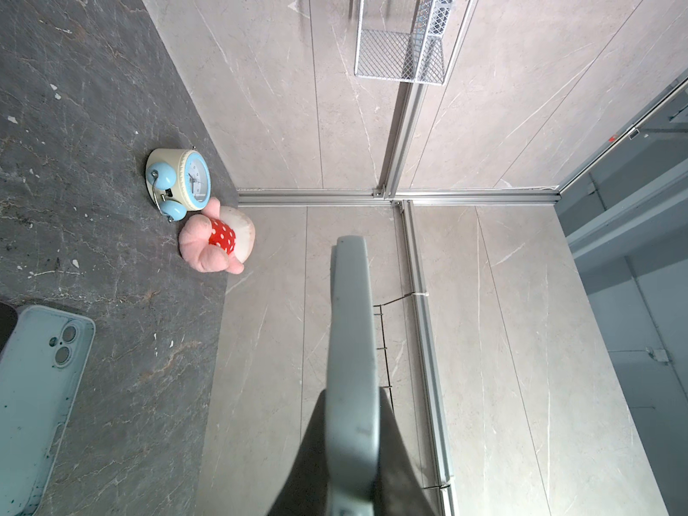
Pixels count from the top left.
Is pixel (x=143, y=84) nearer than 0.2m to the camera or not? No
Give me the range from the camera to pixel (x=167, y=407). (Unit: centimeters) 45.2cm
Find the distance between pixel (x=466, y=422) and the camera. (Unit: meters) 0.646m
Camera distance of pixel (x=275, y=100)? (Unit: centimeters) 56.0cm
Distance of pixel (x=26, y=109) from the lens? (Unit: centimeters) 24.2cm
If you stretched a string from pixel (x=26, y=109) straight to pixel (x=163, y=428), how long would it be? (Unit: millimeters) 400mm
